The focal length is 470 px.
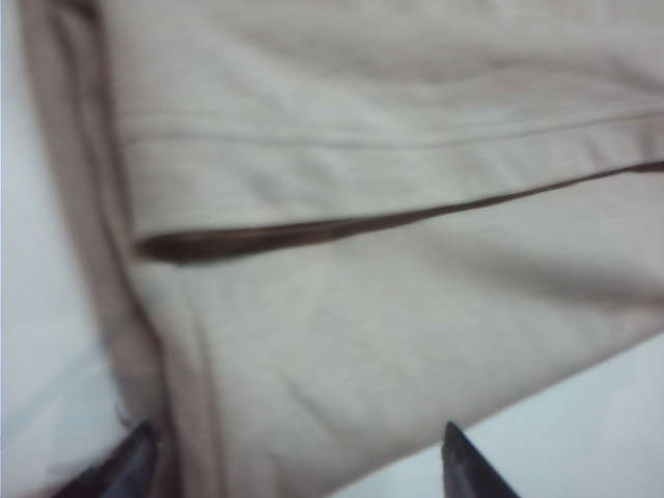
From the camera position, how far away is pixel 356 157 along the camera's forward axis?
0.464 feet

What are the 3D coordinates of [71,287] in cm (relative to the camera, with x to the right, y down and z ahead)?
(-6.1, 0.8, 10.7)

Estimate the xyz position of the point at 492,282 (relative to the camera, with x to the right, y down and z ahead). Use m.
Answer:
(0.052, 0.011, 0.161)

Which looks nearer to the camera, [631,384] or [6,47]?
[6,47]

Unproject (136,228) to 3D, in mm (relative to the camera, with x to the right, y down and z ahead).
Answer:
(-49, -5, 112)

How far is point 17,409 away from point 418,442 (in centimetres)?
10.7

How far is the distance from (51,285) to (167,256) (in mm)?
25

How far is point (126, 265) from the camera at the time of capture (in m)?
0.11

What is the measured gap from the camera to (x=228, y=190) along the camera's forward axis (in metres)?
0.12

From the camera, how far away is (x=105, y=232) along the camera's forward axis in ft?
0.37

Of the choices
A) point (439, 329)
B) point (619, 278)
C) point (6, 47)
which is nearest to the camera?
point (6, 47)

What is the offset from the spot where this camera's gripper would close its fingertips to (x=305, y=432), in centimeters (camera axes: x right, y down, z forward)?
(0.0, 1.2, 3.4)

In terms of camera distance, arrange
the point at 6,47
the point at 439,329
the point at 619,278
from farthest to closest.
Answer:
1. the point at 619,278
2. the point at 439,329
3. the point at 6,47

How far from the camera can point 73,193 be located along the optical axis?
10.8 centimetres

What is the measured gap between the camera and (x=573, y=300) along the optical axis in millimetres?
175

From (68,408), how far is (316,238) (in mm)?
73

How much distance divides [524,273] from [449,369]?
0.143 feet

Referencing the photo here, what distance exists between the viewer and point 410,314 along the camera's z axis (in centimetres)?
15.0

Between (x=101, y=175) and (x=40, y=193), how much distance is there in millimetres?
13

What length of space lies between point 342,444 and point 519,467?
0.229 feet

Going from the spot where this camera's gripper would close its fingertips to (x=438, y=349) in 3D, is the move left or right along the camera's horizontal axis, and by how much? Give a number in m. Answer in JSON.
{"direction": "right", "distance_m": 0.041}

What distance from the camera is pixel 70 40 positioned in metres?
0.11

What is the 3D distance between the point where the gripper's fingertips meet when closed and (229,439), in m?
0.03

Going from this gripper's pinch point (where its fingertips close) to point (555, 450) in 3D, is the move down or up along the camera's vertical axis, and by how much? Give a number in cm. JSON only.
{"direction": "down", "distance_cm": 3.5}

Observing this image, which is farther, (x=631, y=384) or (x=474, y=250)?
(x=631, y=384)

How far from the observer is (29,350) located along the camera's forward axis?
0.335ft
